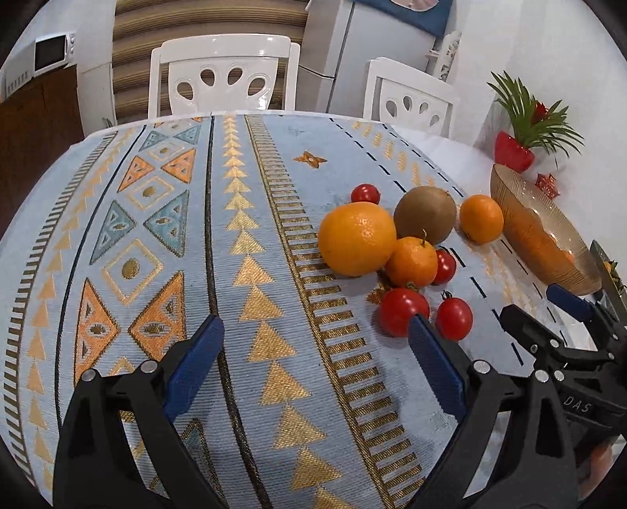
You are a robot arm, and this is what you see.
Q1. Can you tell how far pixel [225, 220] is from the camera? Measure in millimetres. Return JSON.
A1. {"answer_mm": 196}

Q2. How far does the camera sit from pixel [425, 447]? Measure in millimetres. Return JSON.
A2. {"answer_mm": 102}

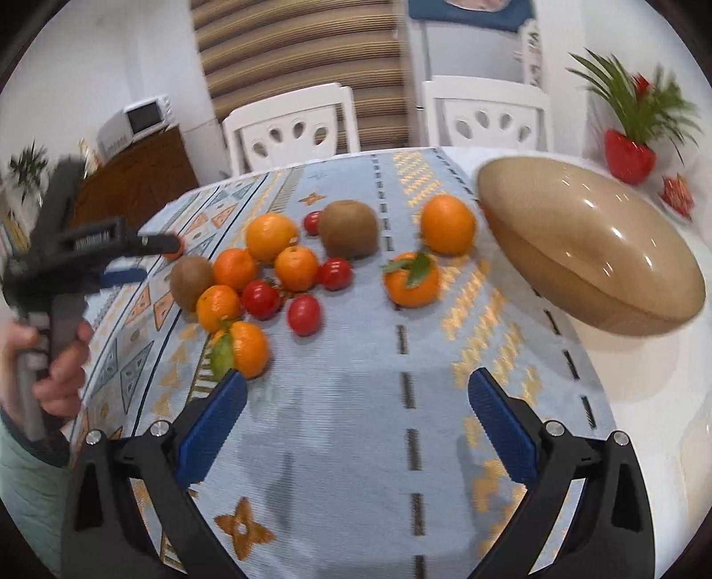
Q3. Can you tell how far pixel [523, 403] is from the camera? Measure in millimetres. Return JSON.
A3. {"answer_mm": 78}

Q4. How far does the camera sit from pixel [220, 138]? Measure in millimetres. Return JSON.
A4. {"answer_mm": 1537}

